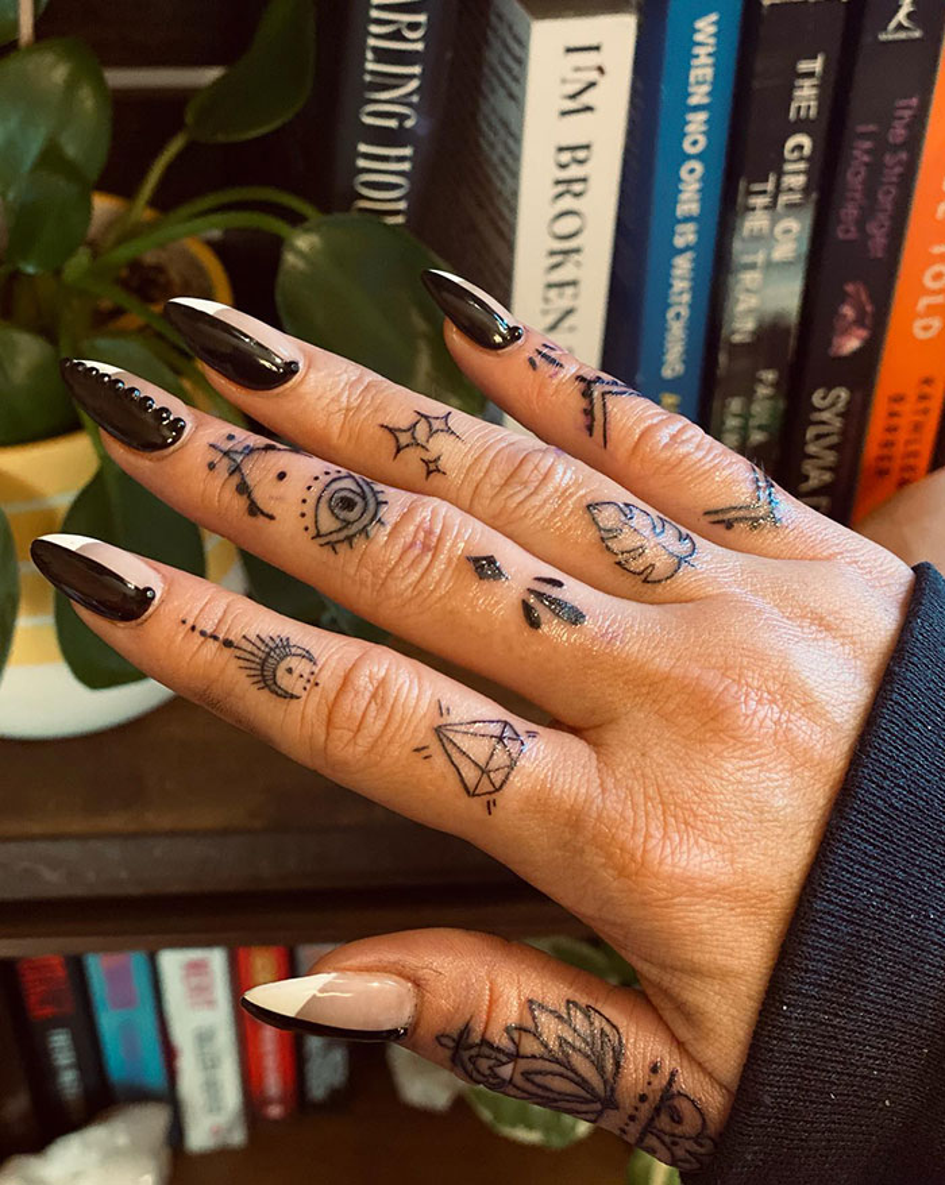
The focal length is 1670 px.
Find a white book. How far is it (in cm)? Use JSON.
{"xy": [204, 1046], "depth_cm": 117.2}
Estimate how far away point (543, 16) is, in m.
0.870
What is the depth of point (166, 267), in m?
0.963
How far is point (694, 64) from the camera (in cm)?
89.4
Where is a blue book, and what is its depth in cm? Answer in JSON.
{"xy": [128, 1025], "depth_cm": 114.9}
